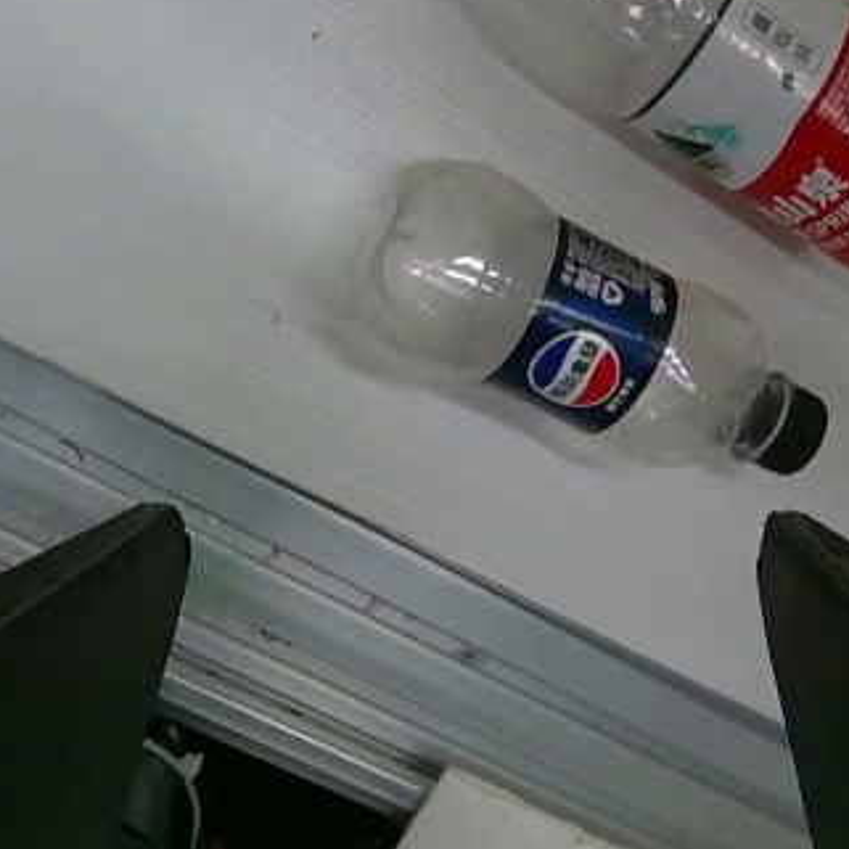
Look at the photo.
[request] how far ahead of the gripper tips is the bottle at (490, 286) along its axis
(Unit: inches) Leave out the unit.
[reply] 5.1
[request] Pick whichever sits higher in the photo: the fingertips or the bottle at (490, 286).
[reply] the bottle at (490, 286)
